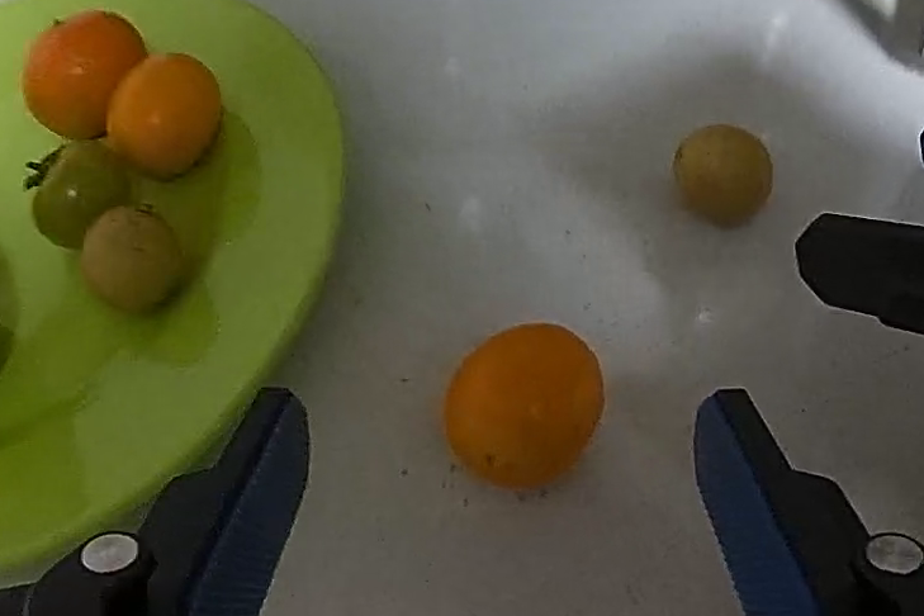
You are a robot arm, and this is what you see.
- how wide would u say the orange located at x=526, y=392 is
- 3.0 centimeters
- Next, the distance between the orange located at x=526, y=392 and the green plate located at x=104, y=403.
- 9.8 centimeters
